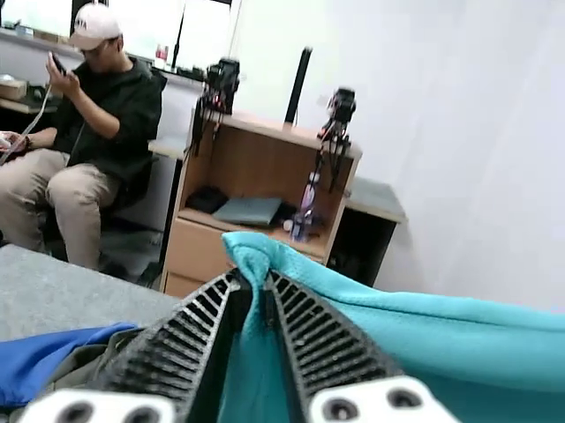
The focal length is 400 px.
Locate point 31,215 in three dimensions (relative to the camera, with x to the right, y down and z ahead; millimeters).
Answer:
(-881, 33, 1479)

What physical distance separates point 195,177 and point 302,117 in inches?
27.39

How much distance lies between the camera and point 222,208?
4.508 feet

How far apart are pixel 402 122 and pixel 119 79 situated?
1.186m

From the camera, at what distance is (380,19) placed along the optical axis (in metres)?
1.672

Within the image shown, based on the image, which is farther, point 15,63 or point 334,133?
point 15,63

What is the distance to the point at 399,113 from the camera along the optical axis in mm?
1756

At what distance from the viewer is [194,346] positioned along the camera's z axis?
3.65 inches

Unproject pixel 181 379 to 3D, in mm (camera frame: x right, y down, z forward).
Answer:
(-19, 36, 83)

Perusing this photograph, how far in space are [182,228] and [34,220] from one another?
62.0 centimetres

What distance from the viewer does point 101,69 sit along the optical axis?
5.108 feet

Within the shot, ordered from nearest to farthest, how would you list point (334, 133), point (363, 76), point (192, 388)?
point (192, 388), point (334, 133), point (363, 76)

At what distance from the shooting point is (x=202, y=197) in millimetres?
1376

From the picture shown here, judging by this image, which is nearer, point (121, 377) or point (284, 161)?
point (121, 377)

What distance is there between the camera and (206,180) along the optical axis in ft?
4.693

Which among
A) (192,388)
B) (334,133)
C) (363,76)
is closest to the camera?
(192,388)

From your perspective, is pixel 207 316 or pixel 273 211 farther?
pixel 273 211

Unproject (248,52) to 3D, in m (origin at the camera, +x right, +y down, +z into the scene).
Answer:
(-0.106, -0.702, 1.829)

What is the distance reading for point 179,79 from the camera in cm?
195.4

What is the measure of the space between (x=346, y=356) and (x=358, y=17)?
1.830 metres

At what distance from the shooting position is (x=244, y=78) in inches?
73.41

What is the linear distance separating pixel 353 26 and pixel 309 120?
42.4 centimetres

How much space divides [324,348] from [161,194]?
81.69 inches
